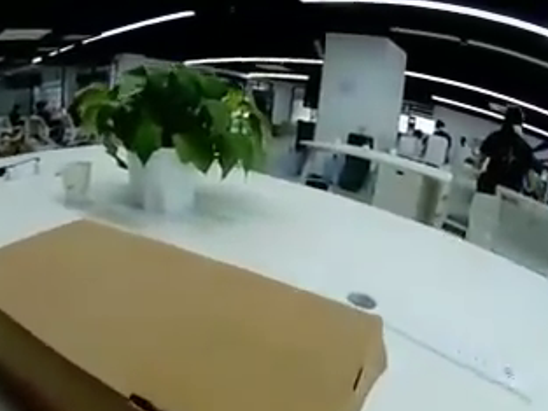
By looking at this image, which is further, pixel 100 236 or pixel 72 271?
pixel 100 236

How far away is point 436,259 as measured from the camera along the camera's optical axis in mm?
688

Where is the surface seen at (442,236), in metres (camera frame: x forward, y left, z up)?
(0.885, -0.434, -0.059)

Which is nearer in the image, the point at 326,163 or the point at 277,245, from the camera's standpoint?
the point at 277,245

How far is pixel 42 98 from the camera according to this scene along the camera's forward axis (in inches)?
212.98

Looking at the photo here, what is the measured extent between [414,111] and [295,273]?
6797 millimetres

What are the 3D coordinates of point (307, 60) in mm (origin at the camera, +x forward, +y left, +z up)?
(5832, -625, 2428)

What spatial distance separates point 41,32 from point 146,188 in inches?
238.30

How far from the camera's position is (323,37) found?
5669 mm

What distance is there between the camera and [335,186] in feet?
15.574

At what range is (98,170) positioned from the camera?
1.086 metres

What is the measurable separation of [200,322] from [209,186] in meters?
0.819

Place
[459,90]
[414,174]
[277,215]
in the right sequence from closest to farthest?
1. [277,215]
2. [414,174]
3. [459,90]

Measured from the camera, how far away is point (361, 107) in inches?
213.70

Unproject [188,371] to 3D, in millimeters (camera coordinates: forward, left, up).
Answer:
(153, 38, -76)

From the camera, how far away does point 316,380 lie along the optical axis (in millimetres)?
162

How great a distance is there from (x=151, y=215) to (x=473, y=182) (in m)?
2.703

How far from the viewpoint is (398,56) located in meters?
5.491

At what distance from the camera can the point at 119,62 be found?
596.7 centimetres

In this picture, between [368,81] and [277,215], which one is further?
[368,81]

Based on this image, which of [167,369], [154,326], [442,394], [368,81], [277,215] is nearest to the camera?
[167,369]

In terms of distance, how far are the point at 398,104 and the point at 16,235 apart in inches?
227.02

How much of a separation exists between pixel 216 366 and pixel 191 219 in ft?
1.757
